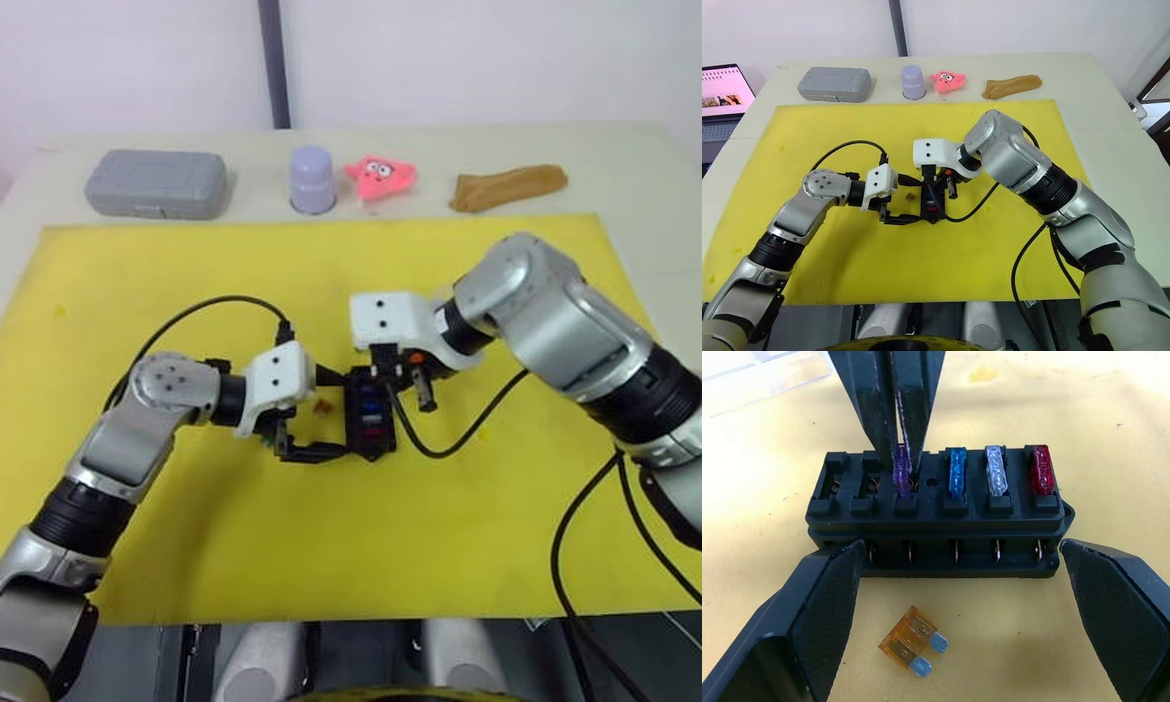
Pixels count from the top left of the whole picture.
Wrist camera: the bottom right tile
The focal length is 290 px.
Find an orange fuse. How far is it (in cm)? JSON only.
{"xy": [912, 643], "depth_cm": 10.1}
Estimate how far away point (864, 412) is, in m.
0.086
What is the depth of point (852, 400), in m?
0.085
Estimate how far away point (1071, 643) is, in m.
0.098
